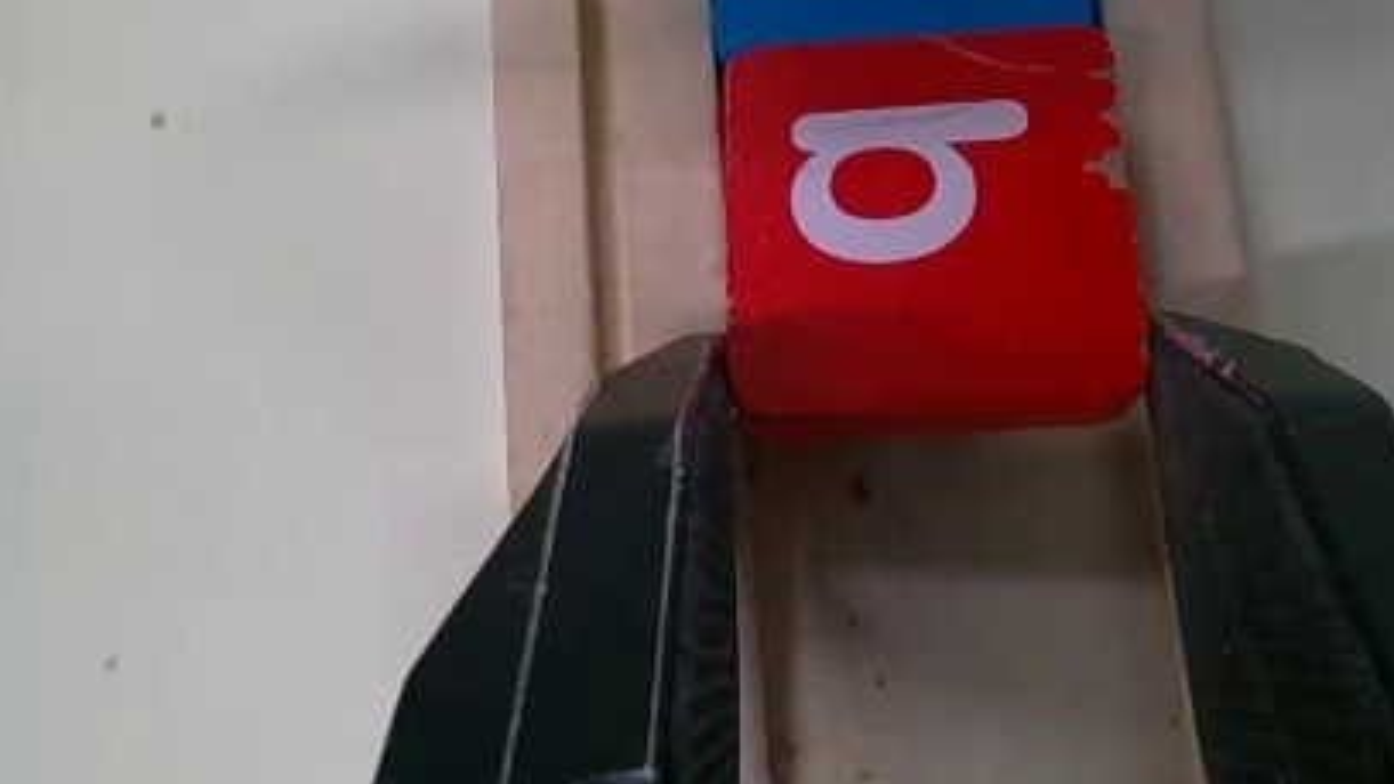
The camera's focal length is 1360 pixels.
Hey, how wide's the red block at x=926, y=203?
2.9 cm
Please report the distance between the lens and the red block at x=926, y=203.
10.0 cm
